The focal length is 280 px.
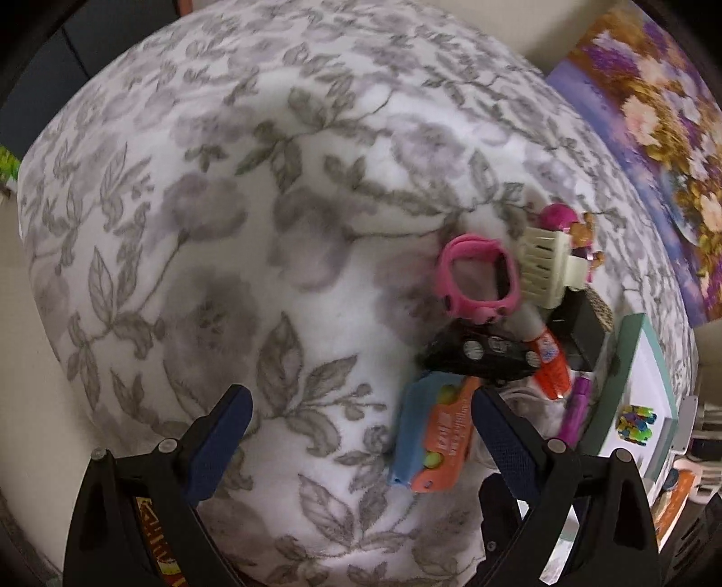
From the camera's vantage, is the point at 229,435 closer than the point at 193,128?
Yes

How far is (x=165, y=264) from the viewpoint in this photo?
13.9 cm

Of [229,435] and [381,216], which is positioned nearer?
[229,435]

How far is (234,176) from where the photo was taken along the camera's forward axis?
0.152 meters

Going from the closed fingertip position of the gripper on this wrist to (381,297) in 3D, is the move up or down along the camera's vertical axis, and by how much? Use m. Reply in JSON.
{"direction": "up", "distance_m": 0.042}

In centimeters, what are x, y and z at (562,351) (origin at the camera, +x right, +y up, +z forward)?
(14.1, -2.9, 15.5)

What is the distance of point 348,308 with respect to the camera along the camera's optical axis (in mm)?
153

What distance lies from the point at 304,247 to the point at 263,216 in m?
0.033

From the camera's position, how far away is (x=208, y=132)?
153mm

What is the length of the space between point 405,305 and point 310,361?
6.2cm

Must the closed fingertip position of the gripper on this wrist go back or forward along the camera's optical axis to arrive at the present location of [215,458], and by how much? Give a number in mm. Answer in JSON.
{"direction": "back", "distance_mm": 57}

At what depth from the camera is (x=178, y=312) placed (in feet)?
0.449

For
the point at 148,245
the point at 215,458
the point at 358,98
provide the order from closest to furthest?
1. the point at 215,458
2. the point at 148,245
3. the point at 358,98

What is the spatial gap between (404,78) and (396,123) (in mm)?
75

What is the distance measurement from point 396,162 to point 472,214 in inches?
2.51

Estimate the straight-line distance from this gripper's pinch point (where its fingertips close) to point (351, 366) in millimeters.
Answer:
20

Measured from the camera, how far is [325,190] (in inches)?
6.29

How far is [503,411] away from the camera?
0.284ft

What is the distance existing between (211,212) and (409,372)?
15.4cm

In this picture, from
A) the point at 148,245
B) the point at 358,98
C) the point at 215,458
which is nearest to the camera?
the point at 215,458

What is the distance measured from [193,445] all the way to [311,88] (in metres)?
0.245

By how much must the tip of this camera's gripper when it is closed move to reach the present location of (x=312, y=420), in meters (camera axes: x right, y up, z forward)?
(-0.025, -0.025, 0.012)

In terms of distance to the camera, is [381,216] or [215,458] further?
[381,216]

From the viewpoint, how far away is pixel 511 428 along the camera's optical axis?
0.252ft

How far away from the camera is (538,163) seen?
195 mm

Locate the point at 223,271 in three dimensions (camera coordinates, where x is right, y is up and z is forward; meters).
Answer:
(-0.078, 0.022, 0.144)

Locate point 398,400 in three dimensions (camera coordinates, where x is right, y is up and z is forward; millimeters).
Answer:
(22, -51, 151)
